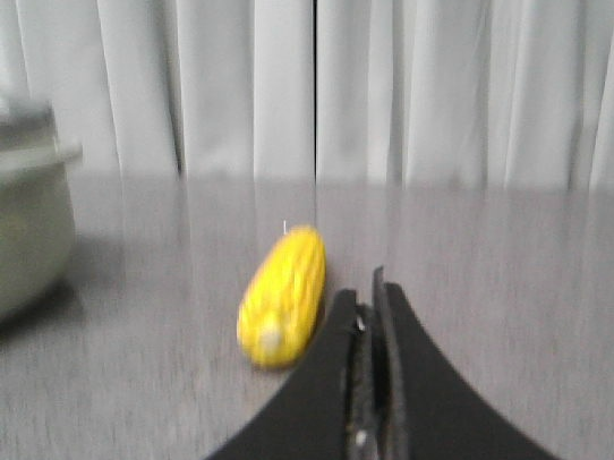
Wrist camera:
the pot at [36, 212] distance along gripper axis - 264 mm
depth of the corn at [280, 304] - 350 mm
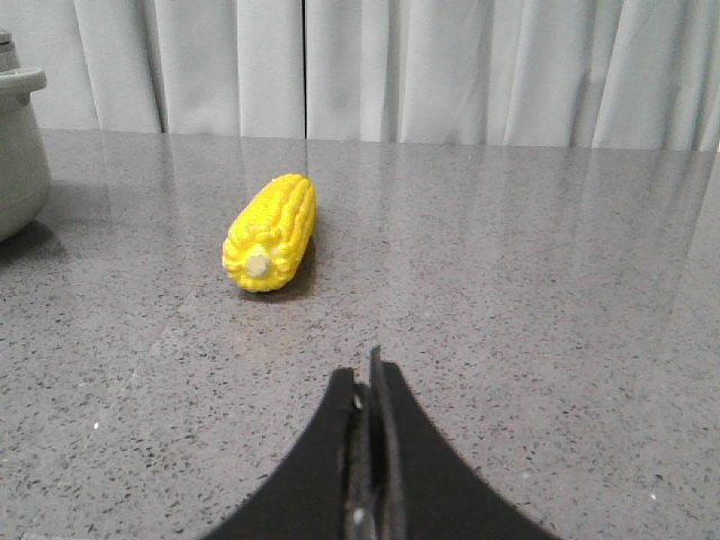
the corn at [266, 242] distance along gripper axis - 210 mm
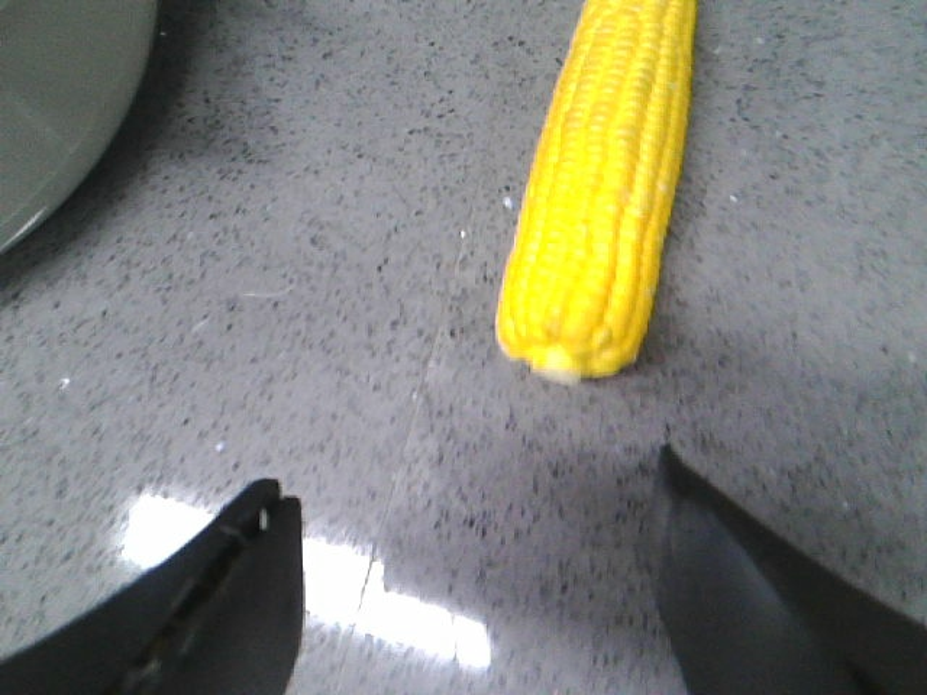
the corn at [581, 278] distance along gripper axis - 110 mm
